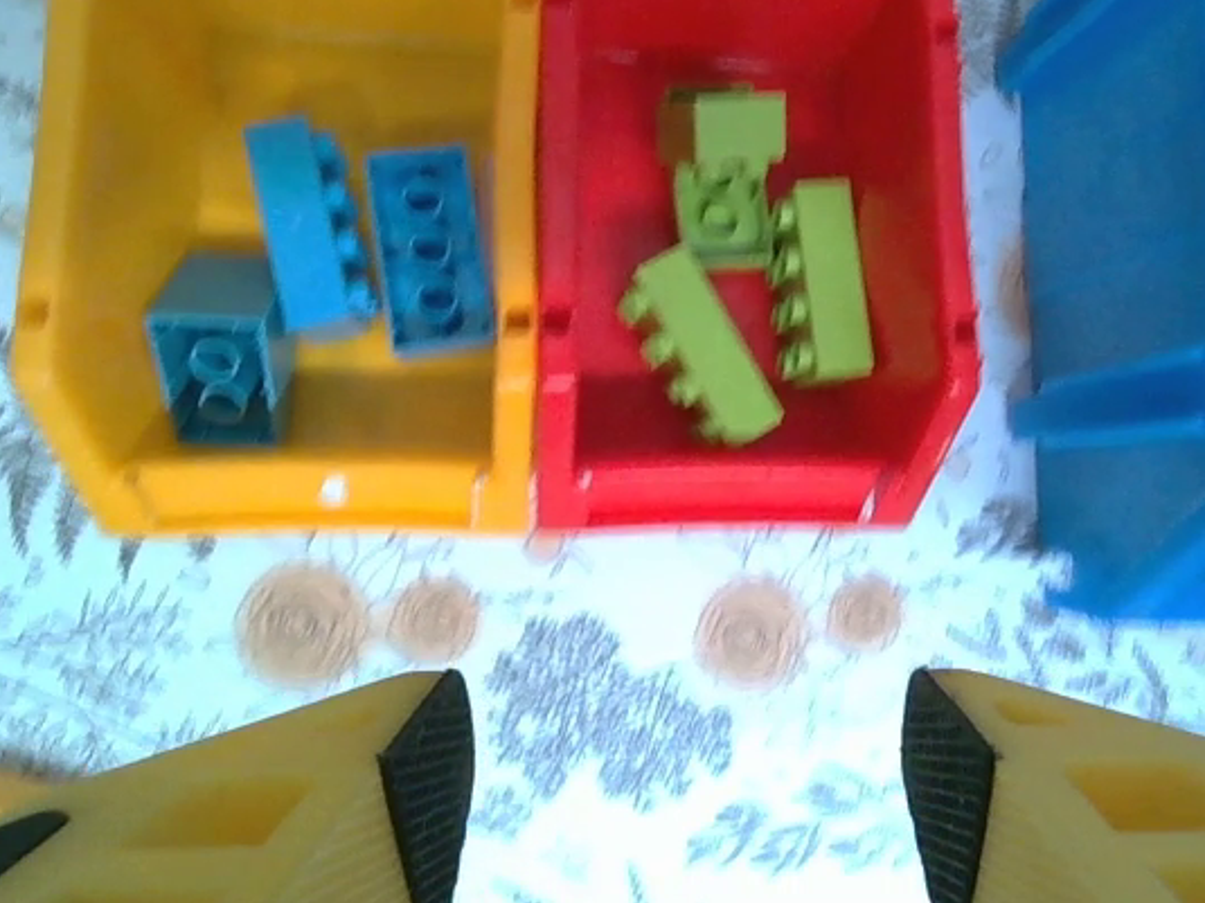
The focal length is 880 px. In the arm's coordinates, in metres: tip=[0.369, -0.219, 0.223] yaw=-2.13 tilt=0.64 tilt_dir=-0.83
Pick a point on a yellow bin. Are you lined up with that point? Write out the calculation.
Yellow bin: pixel (79, 365)
Spot straight below the gripper: (564, 590)
Error right in the picture ≈ -0.125 m
Error up in the picture ≈ 0.061 m
Picture right, in the arm's axes = (cos(yaw), sin(yaw)) = (cos(-2.13), sin(-2.13)) = (-0.531, -0.848)
Picture up, in the arm's axes = (-sin(yaw), cos(yaw)) = (0.848, -0.531)
Move = error right × picture right + error up × picture up = -0.125 × (-0.531, -0.848) + 0.061 × (0.848, -0.531) = (0.118, 0.074) m
Target = tip + move = (0.369, -0.219) + (0.118, 0.074) = (0.487, -0.145) m
Distance to move = √(0.118² + 0.074²) = 0.139 m
Lined up (within 0.02 m)? 0.139 ≥ 0.02, so no
